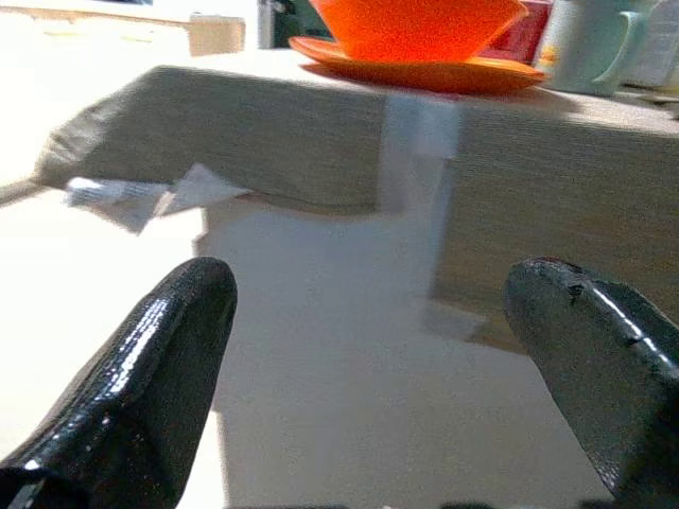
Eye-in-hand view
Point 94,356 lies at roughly 65 millimeters from the camera.
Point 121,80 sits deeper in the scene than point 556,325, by 231 millimeters.
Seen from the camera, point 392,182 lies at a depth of 296 millimeters.
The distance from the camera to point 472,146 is 268 millimeters.
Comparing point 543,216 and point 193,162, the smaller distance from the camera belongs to point 543,216.
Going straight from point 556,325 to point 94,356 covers 83 millimeters.
